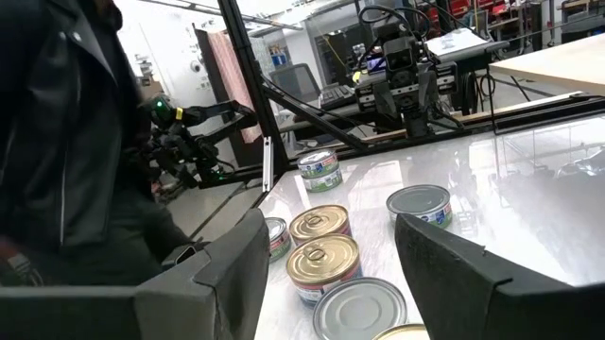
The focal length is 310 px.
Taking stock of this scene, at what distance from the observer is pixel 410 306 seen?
0.304m

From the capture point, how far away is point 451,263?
0.233 ft

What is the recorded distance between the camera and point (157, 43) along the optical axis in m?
3.239

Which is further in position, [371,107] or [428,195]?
[371,107]

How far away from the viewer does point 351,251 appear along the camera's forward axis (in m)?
0.344

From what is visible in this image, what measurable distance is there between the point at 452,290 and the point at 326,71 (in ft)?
13.098

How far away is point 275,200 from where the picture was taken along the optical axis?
2.179 feet

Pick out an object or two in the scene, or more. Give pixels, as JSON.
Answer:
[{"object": "dark jacket", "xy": [66, 142]}]

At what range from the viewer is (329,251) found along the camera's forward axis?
35.6cm

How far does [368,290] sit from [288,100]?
0.549 m

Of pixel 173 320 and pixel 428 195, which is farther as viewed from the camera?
pixel 428 195

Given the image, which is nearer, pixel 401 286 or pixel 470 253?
pixel 470 253

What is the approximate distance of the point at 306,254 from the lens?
1.189 ft

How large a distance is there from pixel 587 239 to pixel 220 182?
82.1 centimetres

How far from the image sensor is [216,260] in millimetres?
68

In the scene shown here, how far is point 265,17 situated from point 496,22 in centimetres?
289.9

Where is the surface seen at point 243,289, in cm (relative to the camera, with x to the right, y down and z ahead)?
(-1.5, 2.9, 7.4)

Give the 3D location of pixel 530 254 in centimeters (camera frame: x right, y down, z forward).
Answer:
(23.8, 8.9, 31.9)
